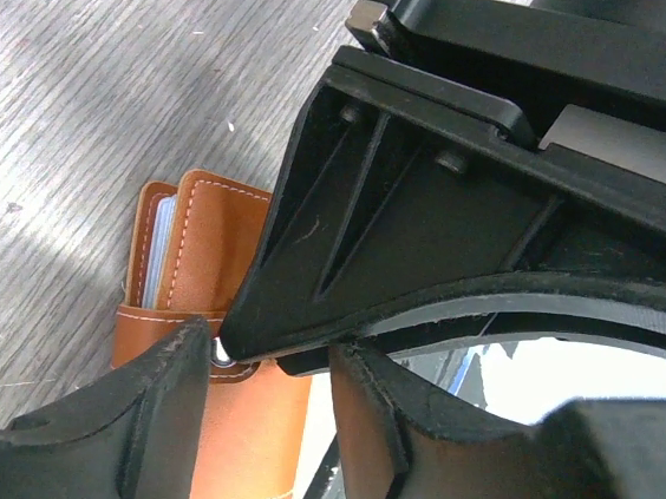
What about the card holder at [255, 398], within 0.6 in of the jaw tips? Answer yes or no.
no
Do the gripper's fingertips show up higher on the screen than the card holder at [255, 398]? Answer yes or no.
yes
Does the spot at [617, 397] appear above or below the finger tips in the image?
below
